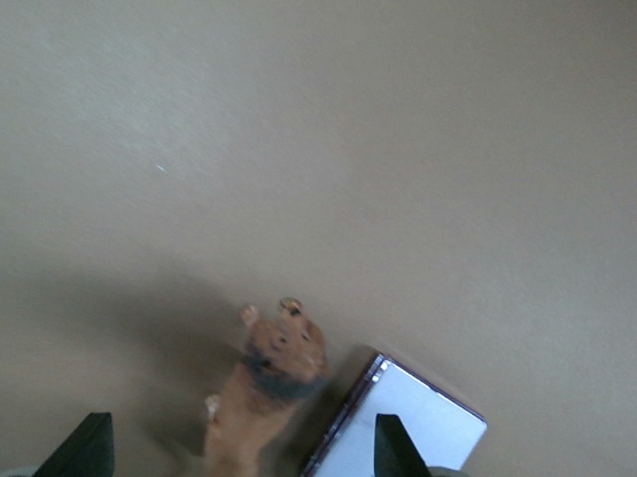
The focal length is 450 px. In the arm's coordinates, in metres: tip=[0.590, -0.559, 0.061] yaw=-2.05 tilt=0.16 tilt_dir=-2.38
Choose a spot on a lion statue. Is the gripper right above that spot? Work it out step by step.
Lion statue: pixel (264, 406)
Spot straight below the gripper: (241, 404)
Offset right in the picture ≈ 0.008 m
Offset up in the picture ≈ 0.001 m
Picture right, in the arm's axes = (cos(yaw), sin(yaw)) = (cos(-2.05), sin(-2.05)) = (-0.461, -0.887)
Picture up, in the arm's axes = (-sin(yaw), cos(yaw)) = (0.887, -0.461)
Move = offset right × picture right + offset up × picture up = 0.008 × (-0.461, -0.887) + 0.001 × (0.887, -0.461) = (-0.003, -0.008) m
Target = tip + move = (0.590, -0.559) + (-0.003, -0.008) = (0.587, -0.567) m
Length of the move = √((-0.003)² + (-0.008)²) = 0.009 m
Lined up (within 0.02 m)? 0.009 < 0.02, so yes
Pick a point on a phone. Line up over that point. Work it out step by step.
Phone: pixel (362, 447)
Spot straight below the gripper: (241, 404)
Offset right in the picture ≈ 0.063 m
Offset up in the picture ≈ -0.046 m
Picture right, in the arm's axes = (cos(yaw), sin(yaw)) = (cos(-2.05), sin(-2.05)) = (-0.461, -0.887)
Picture up, in the arm's axes = (-sin(yaw), cos(yaw)) = (0.887, -0.461)
Move = offset right × picture right + offset up × picture up = 0.063 × (-0.461, -0.887) + (-0.046) × (0.887, -0.461) = (-0.070, -0.035) m
Target = tip + move = (0.590, -0.559) + (-0.070, -0.035) = (0.520, -0.594) m
Length of the move = √((-0.070)² + (-0.035)²) = 0.078 m
Lined up before the move (within 0.02 m)? 0.078 ≥ 0.02, so no
